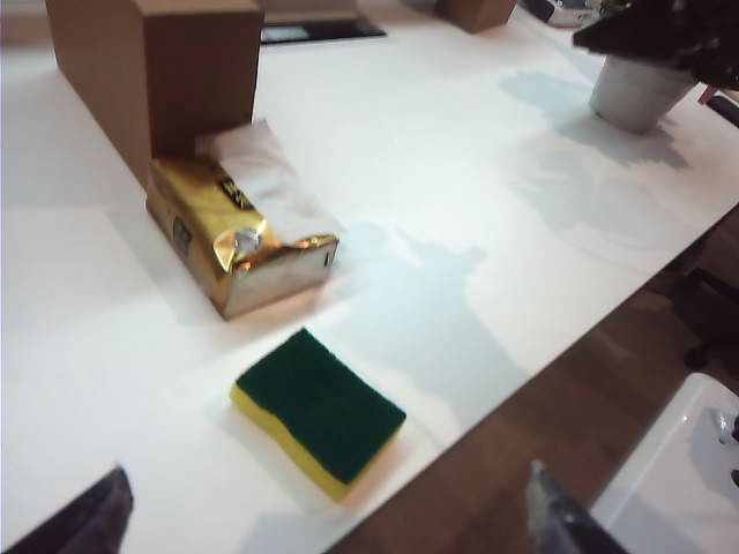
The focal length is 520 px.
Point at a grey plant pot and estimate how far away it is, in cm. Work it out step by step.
Position in the image: (640, 87)
Edges: (595, 84), (674, 106)
Span in the image = sqrt((674 - 595)**2 + (106 - 84)**2) = 82 px
Real span ~ 13.0 cm
Depth = focal length * real span / span in the image = 520 * 13.0 / 82 = 82.4 cm
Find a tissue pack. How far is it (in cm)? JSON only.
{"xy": [236, 231], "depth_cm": 39.2}
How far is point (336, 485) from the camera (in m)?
0.328
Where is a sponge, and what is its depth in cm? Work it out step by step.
Position in the image: (319, 410)
Edges: (257, 361), (372, 458)
Span in the image = sqrt((372 - 257)**2 + (458 - 361)**2) = 150 px
Real span ~ 10.1 cm
Depth = focal length * real span / span in the image = 520 * 10.1 / 150 = 35.0 cm
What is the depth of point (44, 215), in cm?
42.5
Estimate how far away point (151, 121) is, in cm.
40.6
